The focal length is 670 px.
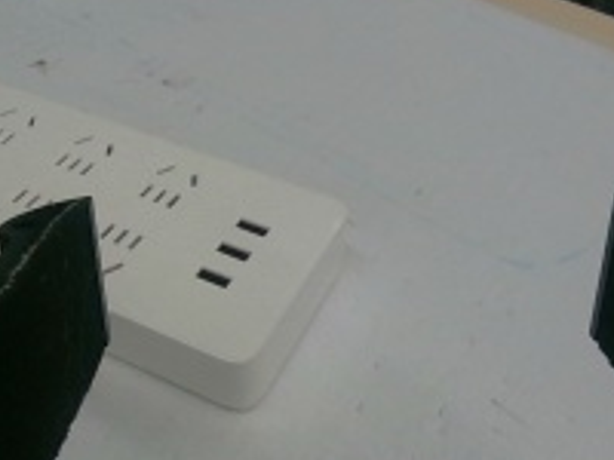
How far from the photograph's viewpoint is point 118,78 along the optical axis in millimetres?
371

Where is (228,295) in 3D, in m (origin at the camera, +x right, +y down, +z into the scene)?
(-0.026, 0.022, 0.221)

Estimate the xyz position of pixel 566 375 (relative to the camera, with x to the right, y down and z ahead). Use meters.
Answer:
(0.093, 0.052, 0.237)

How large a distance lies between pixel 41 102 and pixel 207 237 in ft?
0.389

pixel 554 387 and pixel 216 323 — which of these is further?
pixel 554 387

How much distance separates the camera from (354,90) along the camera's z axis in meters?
0.365

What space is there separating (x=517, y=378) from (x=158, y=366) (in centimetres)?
12.7

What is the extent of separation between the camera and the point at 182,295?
221 mm

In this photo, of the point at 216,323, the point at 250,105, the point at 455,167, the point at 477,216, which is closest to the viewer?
the point at 216,323

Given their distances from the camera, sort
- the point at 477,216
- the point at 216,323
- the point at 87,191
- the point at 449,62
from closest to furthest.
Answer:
the point at 216,323 → the point at 87,191 → the point at 477,216 → the point at 449,62

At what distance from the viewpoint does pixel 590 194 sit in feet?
1.008

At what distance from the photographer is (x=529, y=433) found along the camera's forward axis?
0.220 meters

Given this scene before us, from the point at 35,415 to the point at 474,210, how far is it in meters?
0.242

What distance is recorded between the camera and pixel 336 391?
231 mm

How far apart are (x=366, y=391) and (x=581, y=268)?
10.9cm

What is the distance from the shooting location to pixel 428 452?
0.704 feet

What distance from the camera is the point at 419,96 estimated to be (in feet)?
1.189

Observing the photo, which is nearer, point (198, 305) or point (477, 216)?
point (198, 305)

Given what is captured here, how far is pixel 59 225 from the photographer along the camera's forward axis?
0.098 meters

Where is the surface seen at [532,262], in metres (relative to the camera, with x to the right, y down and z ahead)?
(0.093, 0.014, 0.276)

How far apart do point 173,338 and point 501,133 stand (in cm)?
20.8

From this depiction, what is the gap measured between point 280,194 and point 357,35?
186 millimetres
